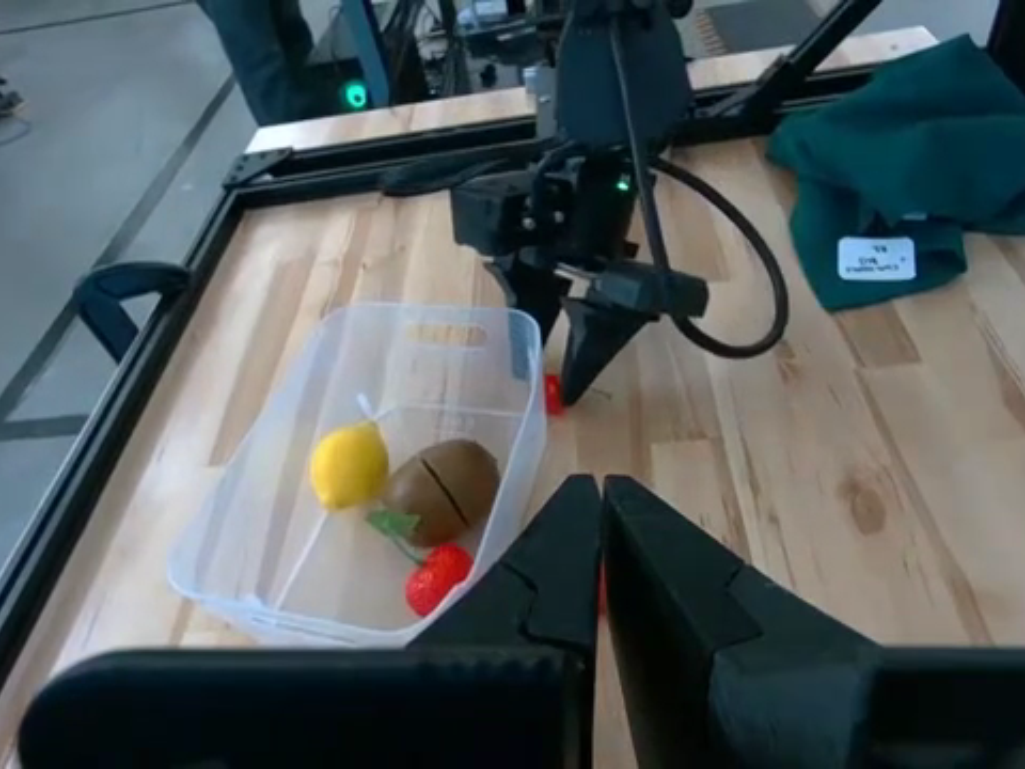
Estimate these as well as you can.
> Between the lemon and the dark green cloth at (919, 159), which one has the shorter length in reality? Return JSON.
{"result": "lemon"}
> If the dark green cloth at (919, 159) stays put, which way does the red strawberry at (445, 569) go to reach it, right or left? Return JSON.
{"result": "right"}
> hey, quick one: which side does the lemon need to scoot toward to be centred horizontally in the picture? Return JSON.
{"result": "right"}
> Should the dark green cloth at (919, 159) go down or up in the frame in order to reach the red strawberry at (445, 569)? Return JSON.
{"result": "down"}
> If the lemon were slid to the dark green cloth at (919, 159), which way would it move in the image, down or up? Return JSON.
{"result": "up"}
